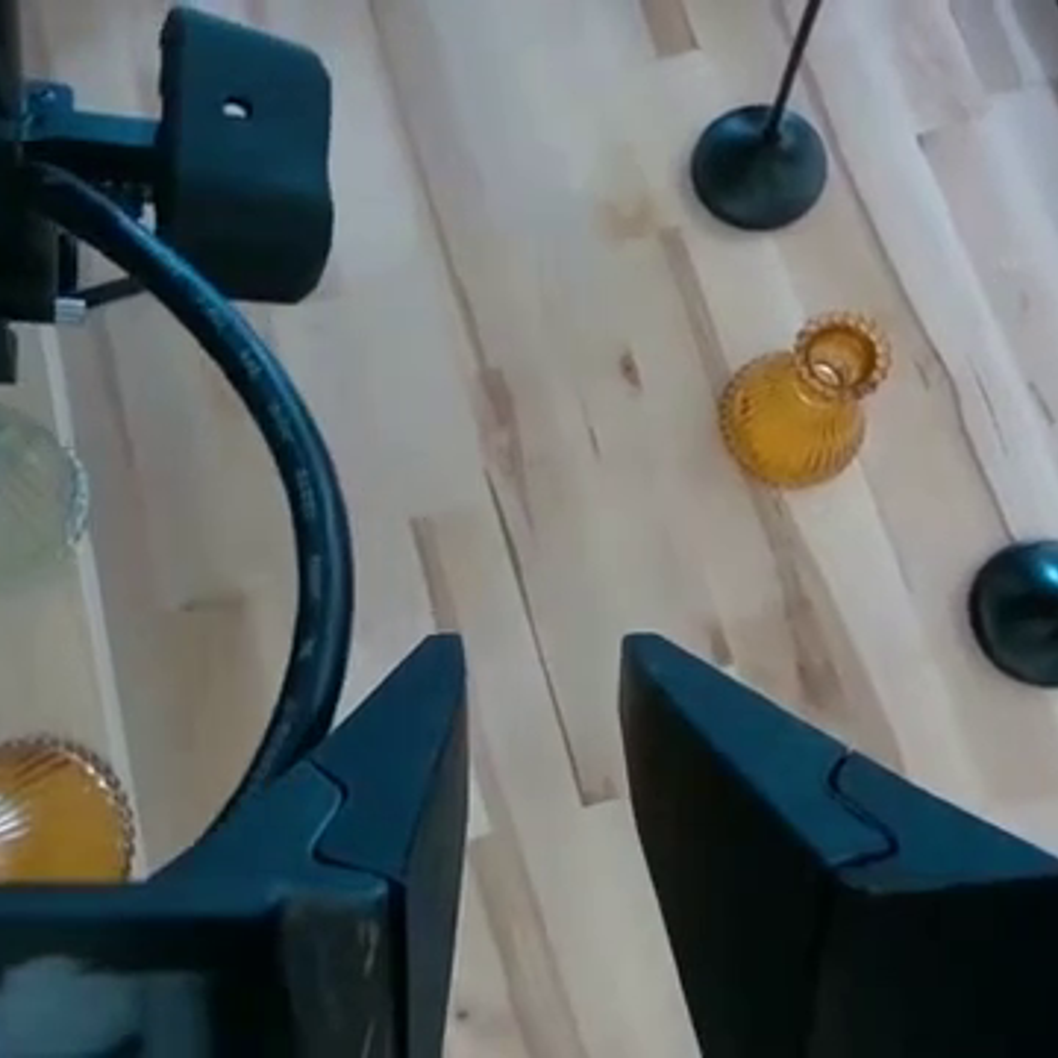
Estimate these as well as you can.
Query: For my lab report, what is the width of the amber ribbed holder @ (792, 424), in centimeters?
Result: 6.2cm
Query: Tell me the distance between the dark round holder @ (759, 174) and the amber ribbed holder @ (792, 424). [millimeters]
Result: 139mm
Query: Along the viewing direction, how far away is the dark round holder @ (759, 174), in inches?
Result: 19.0in
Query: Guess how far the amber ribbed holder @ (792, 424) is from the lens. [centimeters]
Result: 43.8cm
